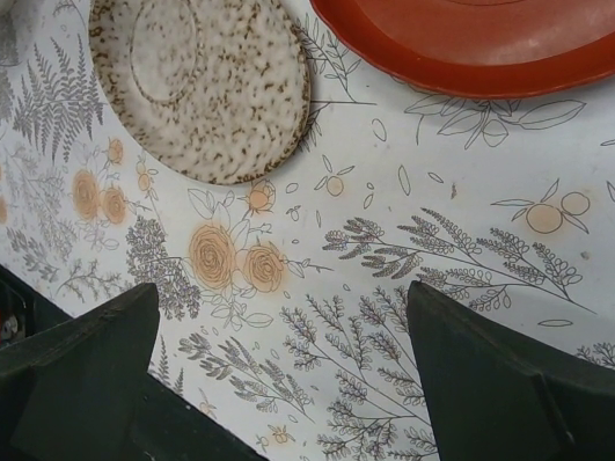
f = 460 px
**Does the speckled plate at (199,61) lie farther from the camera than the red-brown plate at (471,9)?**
yes

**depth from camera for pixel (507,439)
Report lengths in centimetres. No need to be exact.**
8 cm

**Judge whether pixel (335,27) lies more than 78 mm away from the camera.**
yes

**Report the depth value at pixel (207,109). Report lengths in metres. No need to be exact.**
0.25 m

